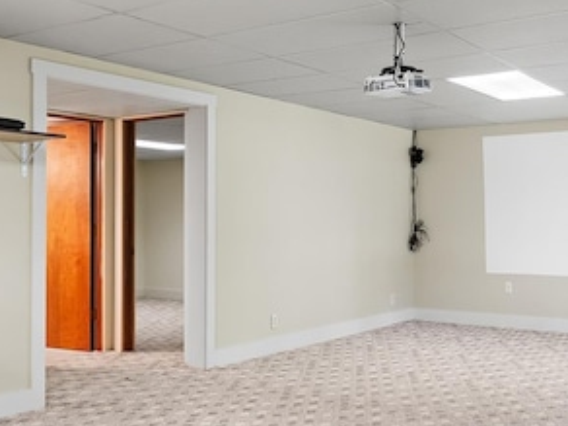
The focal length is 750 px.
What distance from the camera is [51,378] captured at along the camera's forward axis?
19.7 ft

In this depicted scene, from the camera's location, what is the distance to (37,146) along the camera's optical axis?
501 cm

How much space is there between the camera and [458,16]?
13.6 ft

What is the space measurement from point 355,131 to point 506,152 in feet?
6.08

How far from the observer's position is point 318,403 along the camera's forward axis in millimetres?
4963

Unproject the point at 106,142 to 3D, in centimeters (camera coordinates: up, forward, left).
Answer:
(67, 741, 171)

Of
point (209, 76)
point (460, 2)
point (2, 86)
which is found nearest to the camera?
point (460, 2)

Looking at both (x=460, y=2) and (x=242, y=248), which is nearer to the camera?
(x=460, y=2)

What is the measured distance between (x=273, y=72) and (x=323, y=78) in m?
0.45

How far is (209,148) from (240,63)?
1077mm

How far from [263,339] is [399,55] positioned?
3218mm

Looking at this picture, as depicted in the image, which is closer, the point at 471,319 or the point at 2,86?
the point at 2,86

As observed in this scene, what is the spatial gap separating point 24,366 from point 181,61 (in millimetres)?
2346

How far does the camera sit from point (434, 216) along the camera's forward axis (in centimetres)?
916

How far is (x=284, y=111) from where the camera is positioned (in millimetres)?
7209

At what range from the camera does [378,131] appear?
28.4 feet

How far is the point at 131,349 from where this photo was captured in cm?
725

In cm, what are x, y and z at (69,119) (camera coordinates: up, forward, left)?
(89, 744, 207)

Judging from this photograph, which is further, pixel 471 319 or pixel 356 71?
pixel 471 319

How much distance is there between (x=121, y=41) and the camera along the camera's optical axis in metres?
4.87

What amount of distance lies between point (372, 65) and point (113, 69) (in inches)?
73.8

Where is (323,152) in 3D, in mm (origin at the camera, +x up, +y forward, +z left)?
(614, 7732, -420)

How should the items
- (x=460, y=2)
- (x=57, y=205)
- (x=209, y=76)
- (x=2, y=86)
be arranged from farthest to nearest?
(x=57, y=205) → (x=209, y=76) → (x=2, y=86) → (x=460, y=2)
